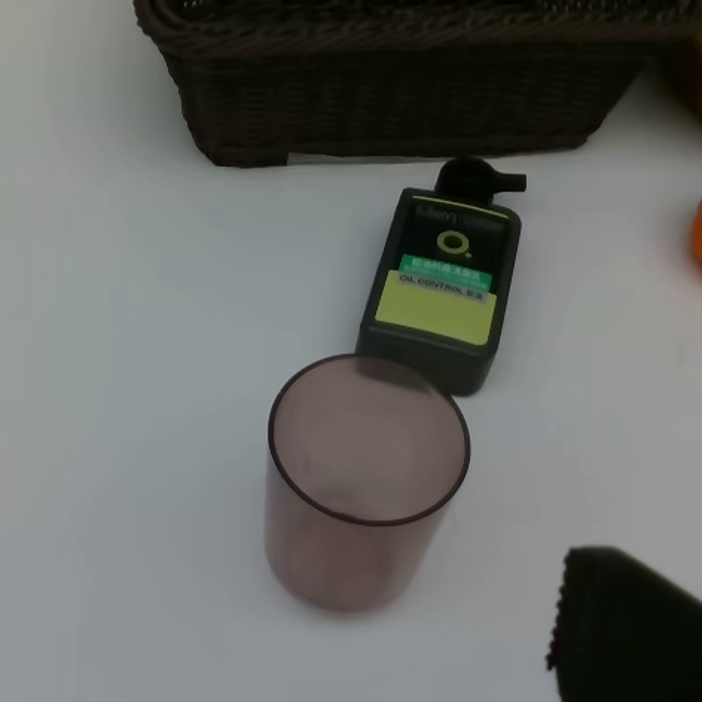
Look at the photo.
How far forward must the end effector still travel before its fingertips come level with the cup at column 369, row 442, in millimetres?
217 millimetres
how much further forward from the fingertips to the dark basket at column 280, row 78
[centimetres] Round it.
39 centimetres
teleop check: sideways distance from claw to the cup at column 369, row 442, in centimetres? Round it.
Right by 5 centimetres
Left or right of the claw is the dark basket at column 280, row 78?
Right
